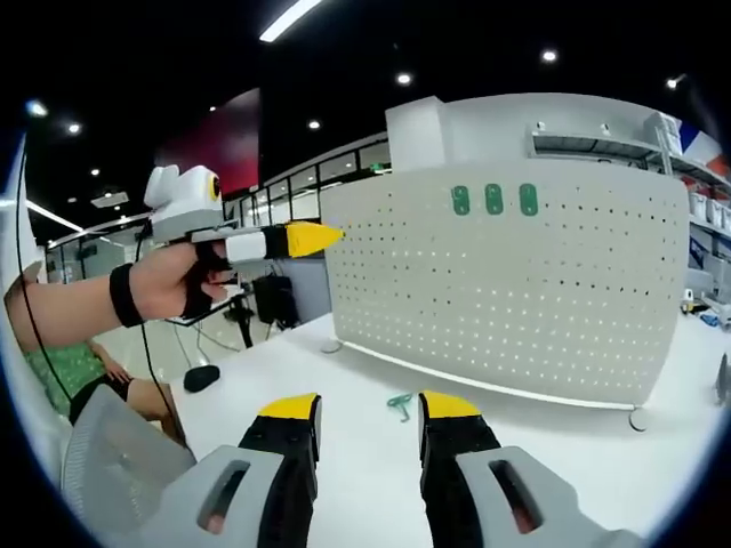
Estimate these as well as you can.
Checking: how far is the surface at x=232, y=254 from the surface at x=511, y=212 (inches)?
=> 13.2 inches
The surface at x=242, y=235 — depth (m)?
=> 0.177 meters
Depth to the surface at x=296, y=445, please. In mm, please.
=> 62 millimeters
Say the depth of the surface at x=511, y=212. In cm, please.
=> 28.3 centimeters
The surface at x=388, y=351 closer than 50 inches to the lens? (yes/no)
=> yes
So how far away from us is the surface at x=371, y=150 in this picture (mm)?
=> 3669 millimeters
